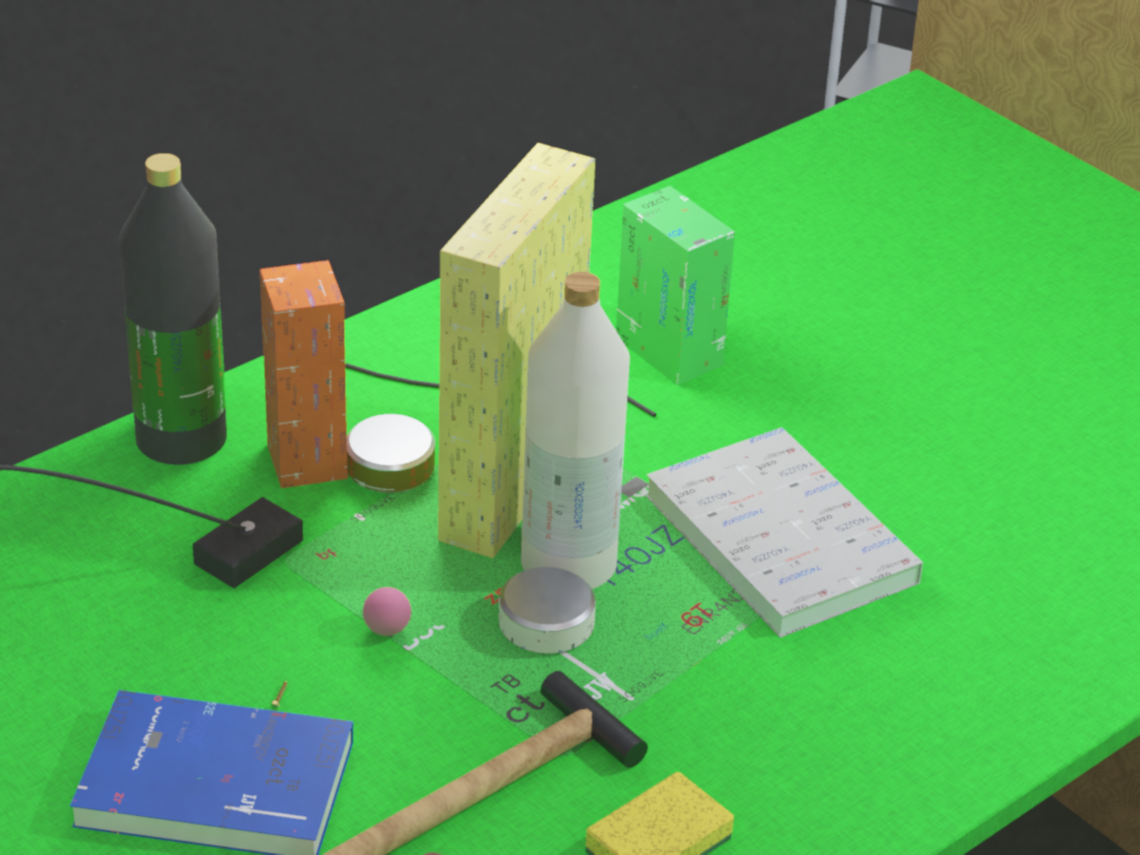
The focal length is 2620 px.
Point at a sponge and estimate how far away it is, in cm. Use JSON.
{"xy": [663, 823], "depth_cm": 211.3}
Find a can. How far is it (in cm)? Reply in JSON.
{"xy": [546, 610], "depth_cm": 229.9}
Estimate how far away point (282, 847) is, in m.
2.101
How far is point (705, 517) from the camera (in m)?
2.423
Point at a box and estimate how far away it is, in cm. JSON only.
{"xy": [498, 333], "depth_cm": 224.9}
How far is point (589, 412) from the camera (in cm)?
224.8
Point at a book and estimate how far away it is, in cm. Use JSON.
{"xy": [783, 531], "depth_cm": 241.1}
